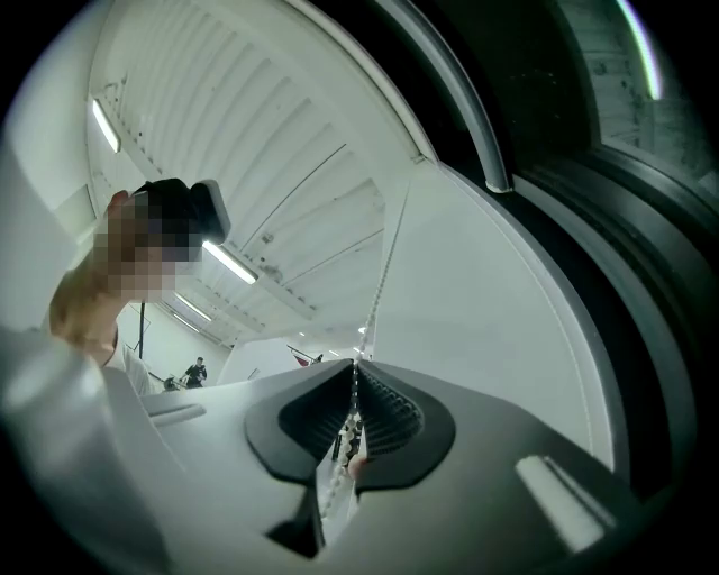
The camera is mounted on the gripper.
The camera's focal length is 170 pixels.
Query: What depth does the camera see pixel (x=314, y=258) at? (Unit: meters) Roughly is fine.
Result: The depth is 1.68 meters.
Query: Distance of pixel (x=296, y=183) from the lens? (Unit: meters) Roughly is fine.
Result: Depth: 1.14 meters.
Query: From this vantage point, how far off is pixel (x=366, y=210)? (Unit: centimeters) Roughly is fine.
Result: The camera is 123 centimeters from pixel (x=366, y=210).
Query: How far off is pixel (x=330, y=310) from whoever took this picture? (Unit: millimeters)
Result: Pixel (x=330, y=310) sits about 2201 millimeters away.
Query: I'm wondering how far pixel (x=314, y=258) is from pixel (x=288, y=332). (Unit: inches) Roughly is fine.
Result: That's roughly 66 inches.
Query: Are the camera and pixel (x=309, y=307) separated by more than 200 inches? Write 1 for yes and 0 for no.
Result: 0
